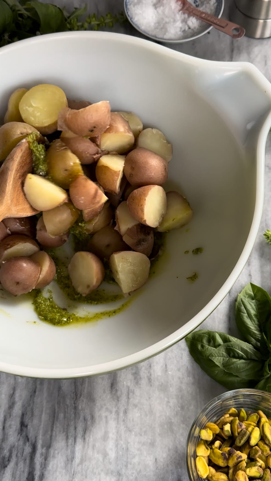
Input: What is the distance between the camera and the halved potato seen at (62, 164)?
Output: roughly 21.1 inches
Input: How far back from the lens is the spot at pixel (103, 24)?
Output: roughly 23.8 inches
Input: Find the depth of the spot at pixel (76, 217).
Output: roughly 21.9 inches
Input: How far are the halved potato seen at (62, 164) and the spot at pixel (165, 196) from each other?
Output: roughly 3.5 inches
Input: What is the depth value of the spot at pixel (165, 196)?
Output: roughly 21.9 inches
